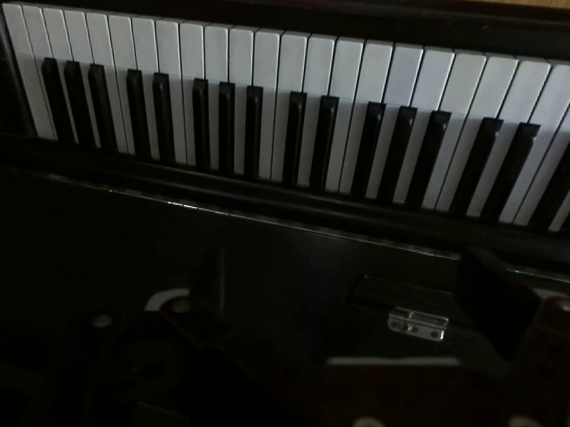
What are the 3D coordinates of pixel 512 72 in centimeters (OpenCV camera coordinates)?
(17.6, -11.0, 35.3)

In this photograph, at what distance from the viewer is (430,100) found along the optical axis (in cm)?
37.7

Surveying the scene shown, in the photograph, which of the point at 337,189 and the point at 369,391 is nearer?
the point at 369,391

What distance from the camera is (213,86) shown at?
41.1 cm

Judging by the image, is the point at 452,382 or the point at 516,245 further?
the point at 516,245

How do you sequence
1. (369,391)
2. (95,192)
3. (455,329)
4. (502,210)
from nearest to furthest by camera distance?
(369,391) → (455,329) → (502,210) → (95,192)

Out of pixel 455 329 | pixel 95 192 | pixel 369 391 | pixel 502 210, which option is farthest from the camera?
pixel 95 192

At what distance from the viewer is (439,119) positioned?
1.249 feet

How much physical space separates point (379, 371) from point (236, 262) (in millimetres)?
332

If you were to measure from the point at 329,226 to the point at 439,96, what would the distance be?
6.09 inches

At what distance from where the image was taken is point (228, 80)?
404 mm

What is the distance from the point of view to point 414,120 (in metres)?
0.389

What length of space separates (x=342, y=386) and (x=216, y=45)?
36.5 cm

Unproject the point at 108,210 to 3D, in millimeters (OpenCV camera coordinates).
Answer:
(-186, -3, 446)

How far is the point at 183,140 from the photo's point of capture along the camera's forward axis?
45.2cm

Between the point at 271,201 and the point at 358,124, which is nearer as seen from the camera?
the point at 358,124

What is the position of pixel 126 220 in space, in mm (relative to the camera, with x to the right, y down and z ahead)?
(-165, 7, 442)

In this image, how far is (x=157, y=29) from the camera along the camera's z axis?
0.392 m

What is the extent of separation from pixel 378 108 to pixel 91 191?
306 mm

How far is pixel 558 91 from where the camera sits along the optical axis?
35.4 cm

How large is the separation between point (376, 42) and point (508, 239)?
0.218 metres

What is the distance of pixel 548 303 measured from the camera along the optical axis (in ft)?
0.402

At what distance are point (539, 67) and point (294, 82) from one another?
0.626ft
